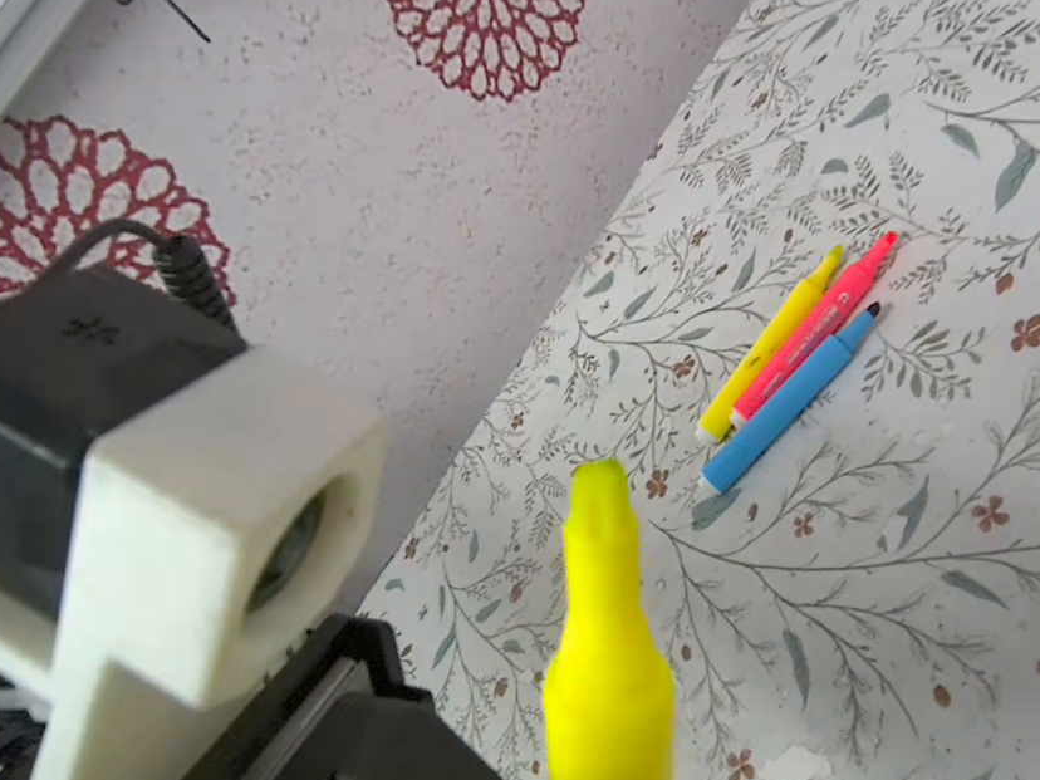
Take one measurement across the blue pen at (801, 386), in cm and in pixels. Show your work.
Physical size ≈ 11.9 cm
Edges: (708, 485), (879, 305)
Size in the image = √((879 - 708)² + (485 - 305)²) = 248 px
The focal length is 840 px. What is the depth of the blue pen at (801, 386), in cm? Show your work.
Distance from the camera = focal length · physical size / size in the image = 840 · 11.9 / 248 = 40.3 cm
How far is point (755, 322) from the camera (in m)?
0.487
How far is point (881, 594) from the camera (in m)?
0.344
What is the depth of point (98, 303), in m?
0.106
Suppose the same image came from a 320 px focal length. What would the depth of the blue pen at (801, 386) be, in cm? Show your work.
Distance from the camera = focal length · physical size / size in the image = 320 · 11.9 / 248 = 15.4 cm
